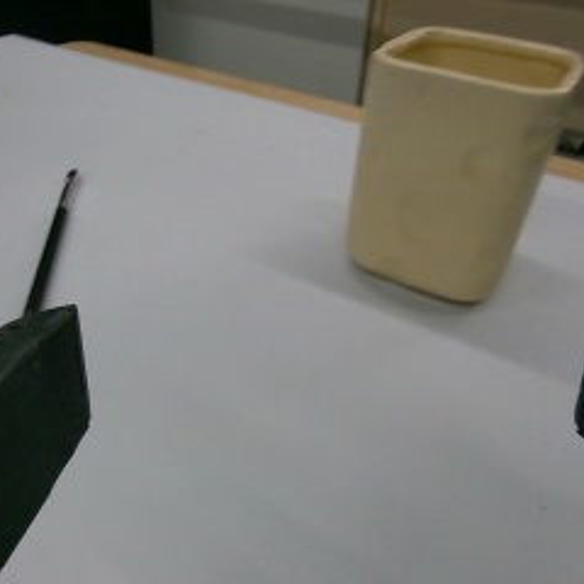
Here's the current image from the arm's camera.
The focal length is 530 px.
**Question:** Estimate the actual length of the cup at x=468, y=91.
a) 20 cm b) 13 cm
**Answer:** b) 13 cm

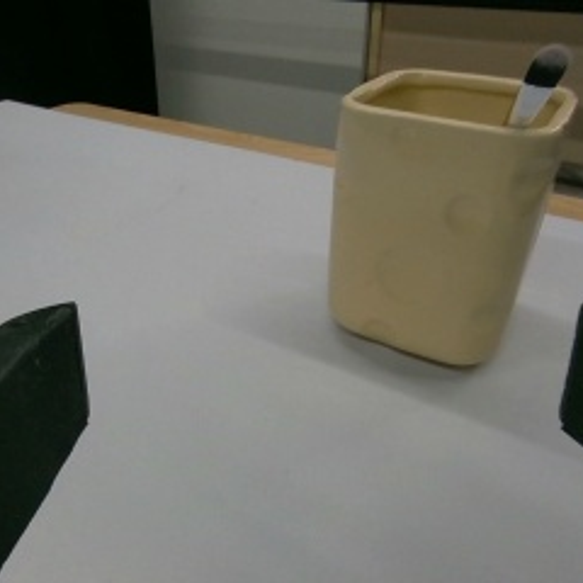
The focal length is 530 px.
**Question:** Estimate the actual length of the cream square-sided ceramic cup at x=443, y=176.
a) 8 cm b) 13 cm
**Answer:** b) 13 cm

